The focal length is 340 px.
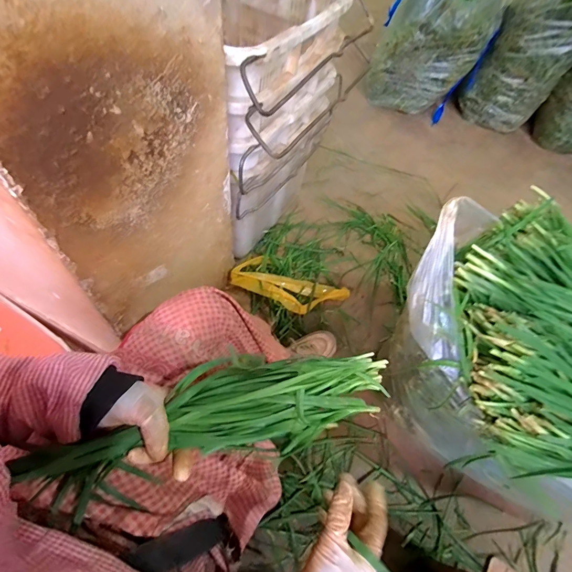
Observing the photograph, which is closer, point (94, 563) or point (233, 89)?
point (94, 563)

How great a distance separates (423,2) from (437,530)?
1.56m

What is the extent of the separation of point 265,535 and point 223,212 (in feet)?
2.20

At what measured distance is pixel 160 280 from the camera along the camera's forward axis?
62.6 cm

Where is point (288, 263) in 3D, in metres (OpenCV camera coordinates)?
(0.007, -0.068, 1.021)

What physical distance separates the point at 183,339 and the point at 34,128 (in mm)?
273

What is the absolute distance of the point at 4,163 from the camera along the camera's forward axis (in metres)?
0.30

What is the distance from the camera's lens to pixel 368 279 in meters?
1.04

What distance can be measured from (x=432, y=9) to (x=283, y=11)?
2.180ft

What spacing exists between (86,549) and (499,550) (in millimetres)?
795

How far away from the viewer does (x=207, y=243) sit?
0.74 metres

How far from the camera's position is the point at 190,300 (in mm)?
482

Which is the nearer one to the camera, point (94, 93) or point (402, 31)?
point (94, 93)

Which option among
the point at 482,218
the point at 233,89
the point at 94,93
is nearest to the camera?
the point at 94,93

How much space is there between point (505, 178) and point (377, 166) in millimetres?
448

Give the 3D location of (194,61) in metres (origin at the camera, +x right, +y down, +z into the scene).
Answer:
(-0.125, -0.307, 0.472)

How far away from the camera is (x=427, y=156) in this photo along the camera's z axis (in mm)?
1314

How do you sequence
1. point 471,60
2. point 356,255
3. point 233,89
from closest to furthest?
point 233,89 → point 356,255 → point 471,60

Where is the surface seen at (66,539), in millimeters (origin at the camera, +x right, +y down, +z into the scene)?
(-173, 200, 272)

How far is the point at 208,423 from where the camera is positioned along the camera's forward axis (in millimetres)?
345

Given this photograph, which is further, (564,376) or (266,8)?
(266,8)

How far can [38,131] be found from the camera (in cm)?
31.9

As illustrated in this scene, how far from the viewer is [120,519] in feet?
1.15
